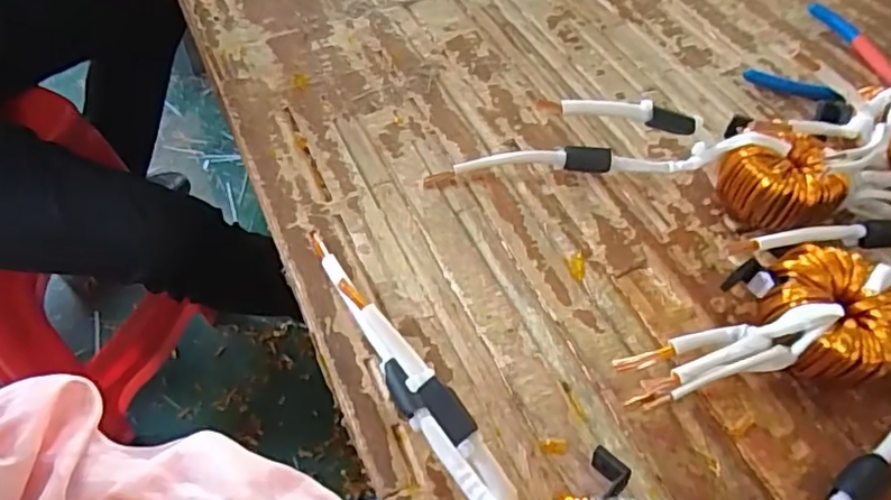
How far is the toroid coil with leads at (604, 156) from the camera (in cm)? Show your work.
Edge pixels: (437, 172), (787, 156)
Actual size ≈ 23.0 cm
Size in pixels = √((787 − 437)² + (172 − 156)²) = 350 px
Focal length ≈ 650 px
Distance from the camera = focal length × actual size ÷ size in pixels = 650 × 23.0 ÷ 350 = 42.7 cm
